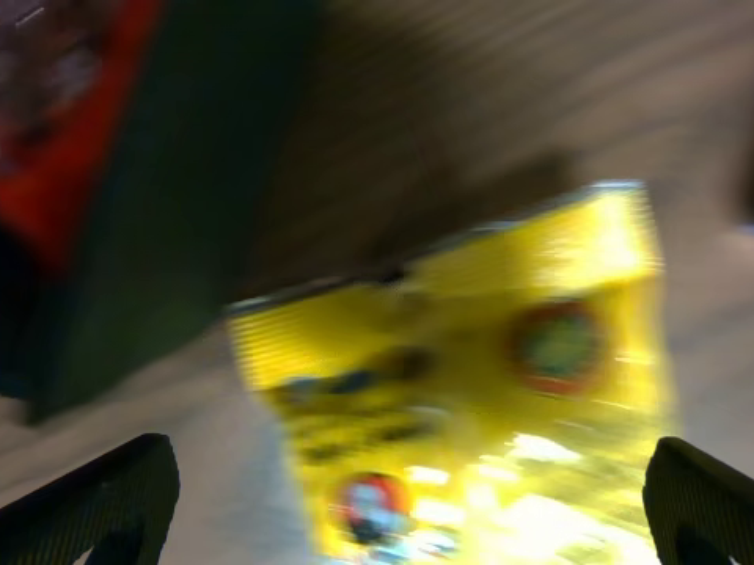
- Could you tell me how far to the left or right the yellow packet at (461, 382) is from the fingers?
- 1.4 cm right.
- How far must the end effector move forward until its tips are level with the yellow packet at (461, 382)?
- About 3.2 cm.
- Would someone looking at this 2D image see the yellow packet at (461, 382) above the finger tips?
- Yes.
